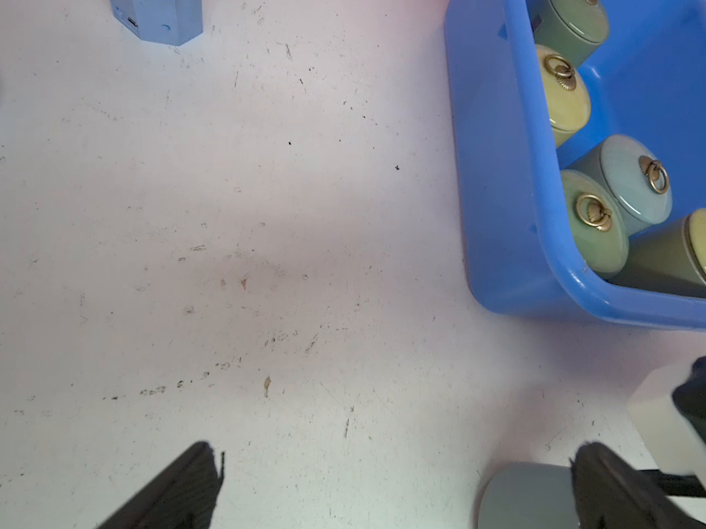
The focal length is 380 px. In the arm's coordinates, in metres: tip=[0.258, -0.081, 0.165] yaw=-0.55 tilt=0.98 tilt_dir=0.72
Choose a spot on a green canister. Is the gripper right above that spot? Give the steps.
Green canister: pixel (570, 22)
Spot straight below the gripper: (291, 452)
Offset right in the picture ≈ 0.211 m
Offset up in the picture ≈ 0.348 m
Picture right, in the arm's axes = (cos(yaw), sin(yaw)) = (cos(-0.55), sin(-0.55)) = (0.853, -0.523)
Picture up, in the arm's axes = (-sin(yaw), cos(yaw)) = (0.523, 0.853)
Move = offset right · picture right + offset up · picture up = 0.211 · (0.853, -0.523) + 0.348 · (0.523, 0.853) = (0.362, 0.186) m
Target = tip + move = (0.258, -0.081) + (0.362, 0.186) = (0.620, 0.105) m
Length of the move = √(0.362² + 0.186²) = 0.407 m
Lined up (within 0.02 m)? 0.407 ≥ 0.02, so no
